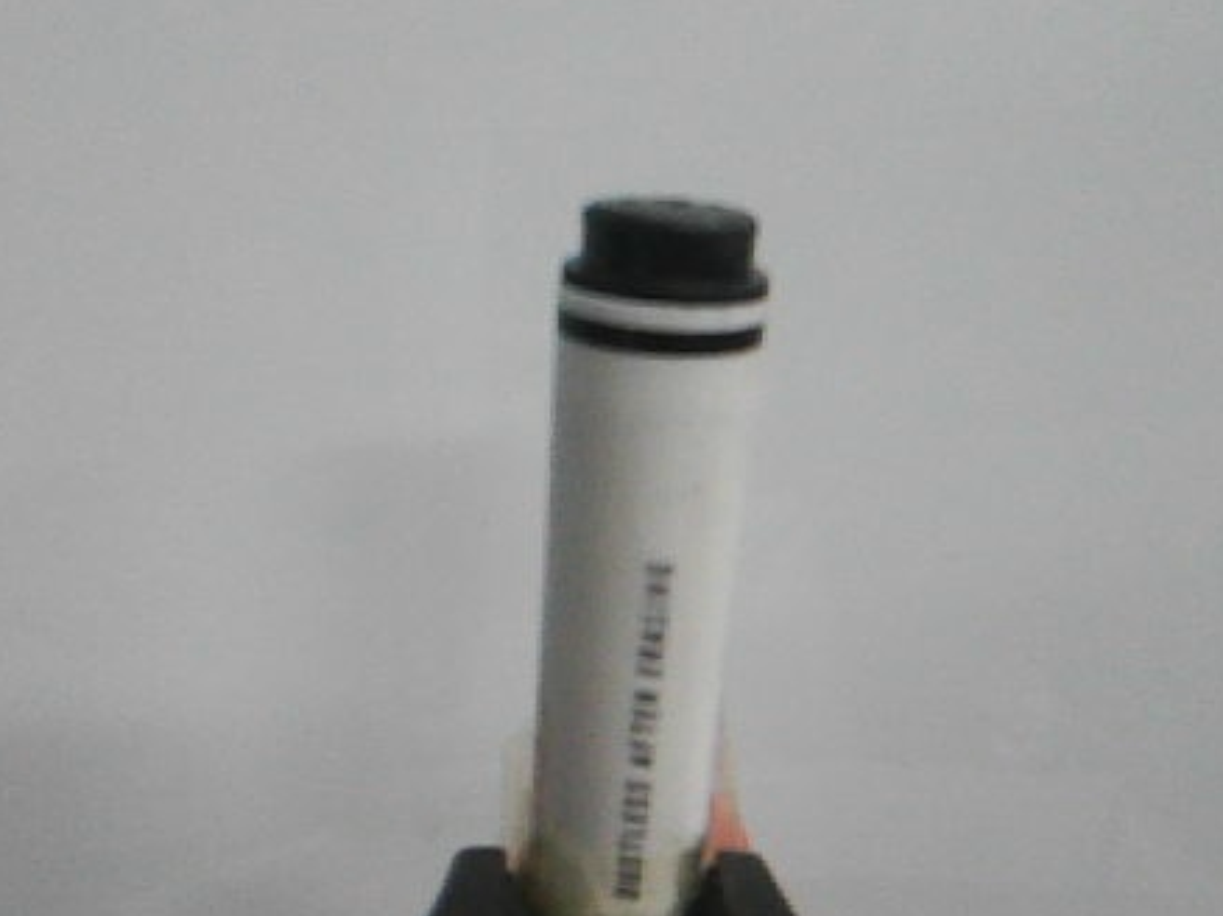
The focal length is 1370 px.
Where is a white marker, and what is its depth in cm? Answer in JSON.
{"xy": [663, 291], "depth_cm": 9.2}
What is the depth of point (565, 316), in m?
0.10
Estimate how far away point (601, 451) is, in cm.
9.4
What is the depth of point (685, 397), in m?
0.09
